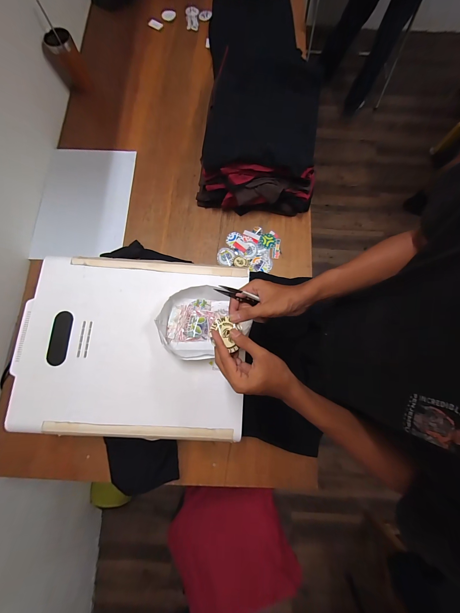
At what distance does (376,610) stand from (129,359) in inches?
67.95

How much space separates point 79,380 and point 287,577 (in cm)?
89.9

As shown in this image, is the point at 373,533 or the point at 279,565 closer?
the point at 279,565

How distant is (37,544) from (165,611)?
0.722 m

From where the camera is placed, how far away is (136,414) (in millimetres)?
534

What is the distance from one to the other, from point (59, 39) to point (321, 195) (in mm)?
1454

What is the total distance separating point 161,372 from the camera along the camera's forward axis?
1.839 feet

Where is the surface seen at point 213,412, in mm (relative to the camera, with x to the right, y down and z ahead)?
(-34, 235, 533)

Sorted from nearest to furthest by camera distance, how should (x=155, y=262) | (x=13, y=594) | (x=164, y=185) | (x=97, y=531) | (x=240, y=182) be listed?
(x=155, y=262), (x=240, y=182), (x=164, y=185), (x=13, y=594), (x=97, y=531)

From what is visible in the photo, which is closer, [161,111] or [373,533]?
[161,111]

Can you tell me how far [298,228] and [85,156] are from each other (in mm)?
789

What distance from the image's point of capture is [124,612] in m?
1.250

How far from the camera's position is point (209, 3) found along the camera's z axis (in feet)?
3.556

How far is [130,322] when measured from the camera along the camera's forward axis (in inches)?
23.16

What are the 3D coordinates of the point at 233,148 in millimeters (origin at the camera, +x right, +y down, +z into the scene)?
(12, -437, 673)

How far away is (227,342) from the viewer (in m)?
0.395

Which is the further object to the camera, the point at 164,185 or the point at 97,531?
the point at 97,531

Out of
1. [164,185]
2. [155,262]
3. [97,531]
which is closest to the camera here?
[155,262]

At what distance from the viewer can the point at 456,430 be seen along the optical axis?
0.689 ft

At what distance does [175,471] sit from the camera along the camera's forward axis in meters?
0.639

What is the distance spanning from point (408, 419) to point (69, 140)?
1.227 m

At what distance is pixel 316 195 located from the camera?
1.645m

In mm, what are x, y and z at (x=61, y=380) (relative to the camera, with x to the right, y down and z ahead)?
(-368, 163, 554)
